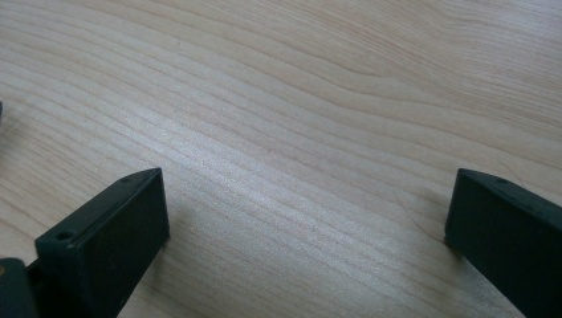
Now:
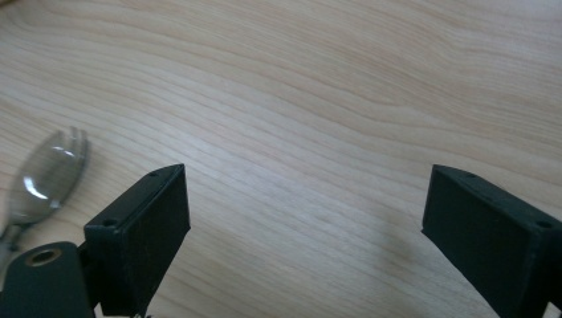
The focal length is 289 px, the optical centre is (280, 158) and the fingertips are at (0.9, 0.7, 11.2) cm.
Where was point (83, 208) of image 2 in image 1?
out of view
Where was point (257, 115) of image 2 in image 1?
[216, 82]
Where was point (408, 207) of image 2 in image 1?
[390, 191]
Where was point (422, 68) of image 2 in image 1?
[409, 37]
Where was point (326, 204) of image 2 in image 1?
[291, 186]
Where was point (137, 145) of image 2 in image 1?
[68, 112]
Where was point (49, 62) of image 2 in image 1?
out of view
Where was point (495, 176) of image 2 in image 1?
[490, 158]
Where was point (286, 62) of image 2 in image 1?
[255, 25]
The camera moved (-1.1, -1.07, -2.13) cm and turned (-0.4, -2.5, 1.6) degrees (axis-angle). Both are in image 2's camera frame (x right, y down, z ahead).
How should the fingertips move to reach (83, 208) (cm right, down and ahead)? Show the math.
Match in image 1: out of view, so can't triangulate
Depth ≈ 12.9 cm
Right of the camera = (x - centre x) · depth / focal length = (83 - 280) · 12.9 / 289 = -8.8 cm
Down from the camera = (y - centre y) · depth / focal length = (208 - 158) · 12.9 / 289 = 2.2 cm
From the fingertips = (right, down, depth) - fingertips = (-8.8, 2.2, 12.9) - (0.9, 0.7, 11.2) = (-9.7, 1.5, 1.7) cm
Is that point where the fingertips would close? no
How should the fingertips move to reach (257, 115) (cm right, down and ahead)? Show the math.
Match in image 1: (216, 82)
Lens distortion: small
With the camera's turn undone = (216, 82) rotated by (0.4, 2.5, -1.6) degrees = (227, 82)
Shift in y = 82 - 115 = -33 px
Pixels from centre = 82 - 158 = -76 px
Depth = (focal length · move down - pixels from centre · move ahead) / shift = (289 · (-1.07) - (-76) · (-2.13)) / (-33) = (-309.23 - 161.88) / (-33) = -471.11 / (-33) = 14.3 cm
Right of the camera = (x - centre x) · depth / focal length = (257 - 280) · 14.3 / 289 = -1.1 cm
Down from the camera = (y - centre y) · depth / focal length = (115 - 158) · 14.3 / 289 = -2.1 cm
From the fingertips = (right, down, depth) - fingertips = (-1.1, -2.1, 14.3) - (0.9, 0.7, 11.2) = (-2.0, -2.8, 3.1) cm
Is that point where the fingertips would close? no
